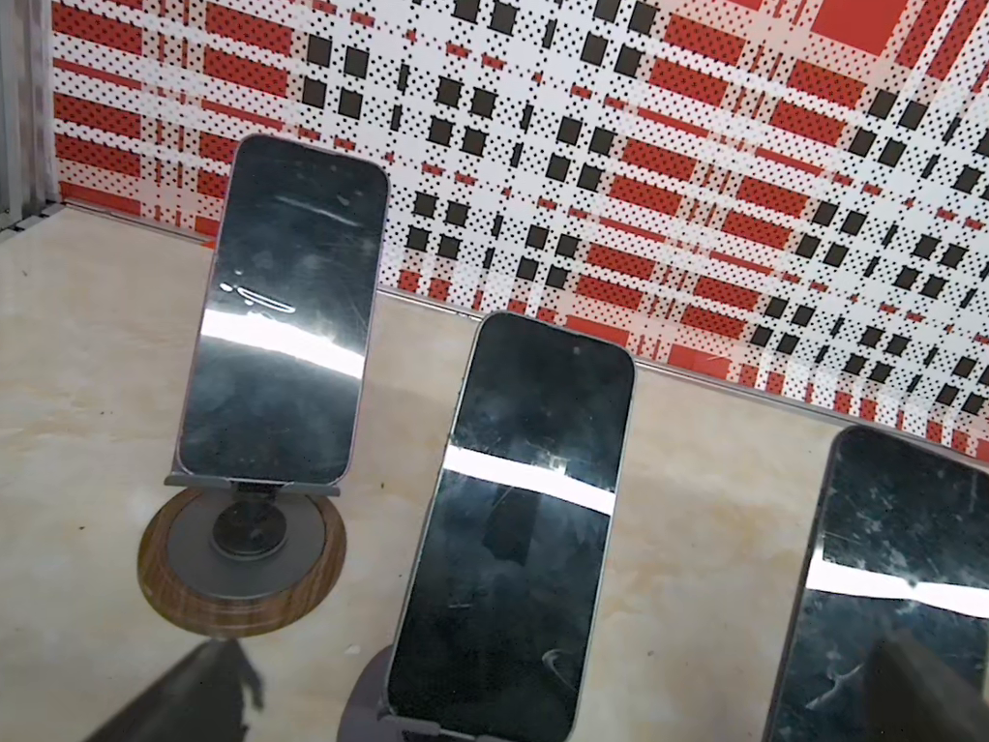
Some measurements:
To move the scratched phone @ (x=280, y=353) closer to the middle of the picture, which way would it have to go, right or left?
right
Say the scratched phone is blown rightward. Does it drift toward the middle or the edge of the image?
the middle
